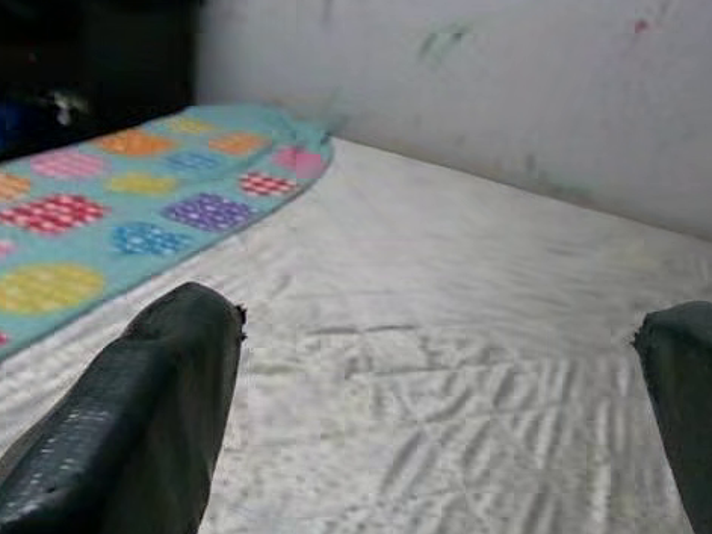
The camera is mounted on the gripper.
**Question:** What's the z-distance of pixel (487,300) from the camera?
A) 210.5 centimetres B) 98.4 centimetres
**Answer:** B

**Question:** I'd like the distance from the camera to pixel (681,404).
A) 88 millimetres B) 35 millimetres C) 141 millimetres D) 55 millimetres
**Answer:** A

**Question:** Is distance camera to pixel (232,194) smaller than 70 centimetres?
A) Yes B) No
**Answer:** B

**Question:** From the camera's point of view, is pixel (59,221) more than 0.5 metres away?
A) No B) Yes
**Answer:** B

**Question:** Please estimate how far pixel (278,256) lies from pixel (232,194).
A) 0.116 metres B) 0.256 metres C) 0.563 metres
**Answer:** B

